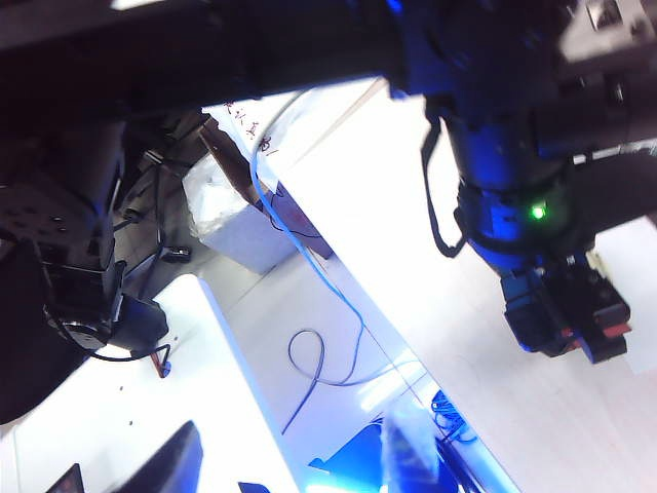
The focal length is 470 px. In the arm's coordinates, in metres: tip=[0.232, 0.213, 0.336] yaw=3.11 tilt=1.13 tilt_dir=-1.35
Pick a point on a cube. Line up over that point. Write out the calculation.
Cube: at (617, 330)
Spot straight below the gripper: below the image
Gap right in the image: about 0.074 m
Gap up in the image: about 0.068 m
Image right, in the arm's axes = (cos(yaw), sin(yaw)) = (cos(3.11), sin(3.11)) = (-1.000, 0.032)
Image up, in the arm's axes = (-sin(yaw), cos(yaw)) = (-0.032, -1.000)
Move = gap right * image right + gap up * image up = 0.074 * (-1.000, 0.032) + 0.068 * (-0.032, -1.000) = (-0.076, -0.066) m
Goal = tip + move = (0.232, 0.213) + (-0.076, -0.066) = (0.156, 0.147) m
Distance to move = sqrt((-0.076)^2 + (-0.066)^2) = 0.101 m
Lined up already (within 0.02 m)? 0.101 >= 0.02, so no
